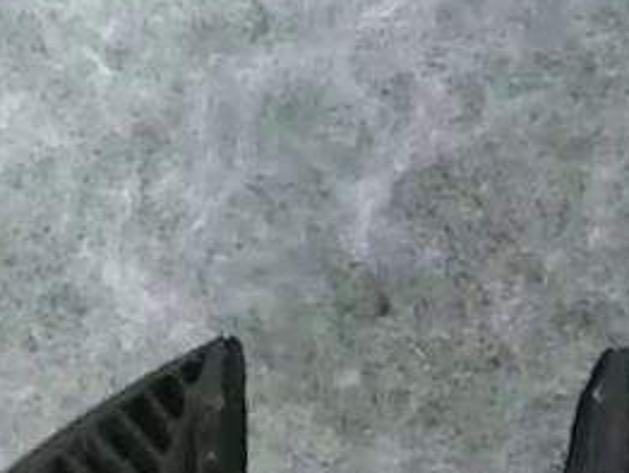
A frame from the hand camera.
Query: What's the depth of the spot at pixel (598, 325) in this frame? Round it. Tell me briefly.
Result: The depth is 16 centimetres.
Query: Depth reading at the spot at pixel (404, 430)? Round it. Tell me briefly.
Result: The depth is 16 centimetres.
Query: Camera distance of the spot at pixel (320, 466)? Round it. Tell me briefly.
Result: Somewhere near 15 centimetres.
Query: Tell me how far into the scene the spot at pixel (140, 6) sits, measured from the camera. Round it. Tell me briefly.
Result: 15 centimetres or so.
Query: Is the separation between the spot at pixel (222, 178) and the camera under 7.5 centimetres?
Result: no
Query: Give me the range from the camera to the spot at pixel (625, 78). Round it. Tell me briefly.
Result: Approximately 15 centimetres.
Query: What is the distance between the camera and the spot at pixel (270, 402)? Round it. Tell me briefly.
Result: Close to 15 centimetres.
